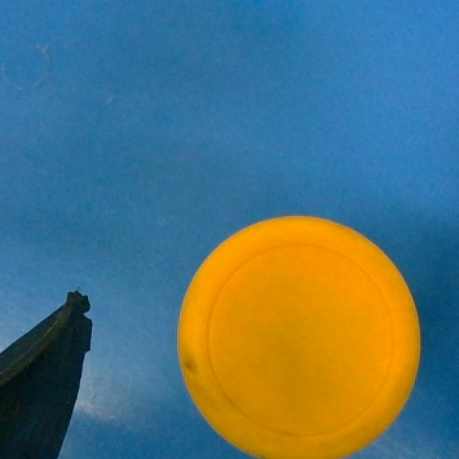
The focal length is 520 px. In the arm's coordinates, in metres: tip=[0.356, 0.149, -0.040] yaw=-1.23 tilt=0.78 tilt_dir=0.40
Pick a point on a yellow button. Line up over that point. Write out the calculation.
Yellow button: pixel (299, 338)
Where the gripper would land: (297, 322)
Gap right in the image ≈ 0.000 m
Gap up in the image ≈ -0.003 m
Image right, in the arm's axes = (cos(yaw), sin(yaw)) = (cos(-1.23), sin(-1.23)) = (0.334, -0.942)
Image up, in the arm's axes = (-sin(yaw), cos(yaw)) = (0.942, 0.334)
Move = gap right × image right + gap up × image up = 0.000 × (0.334, -0.942) + (-0.003) × (0.942, 0.334) = (-0.003, -0.001) m
Goal = tip + move = (0.356, 0.149) + (-0.003, -0.001) = (0.353, 0.148) m
Distance to move = √((-0.003)² + (-0.001)²) = 0.003 m
Lined up already (within 0.02 m)? 0.003 < 0.02, so yes
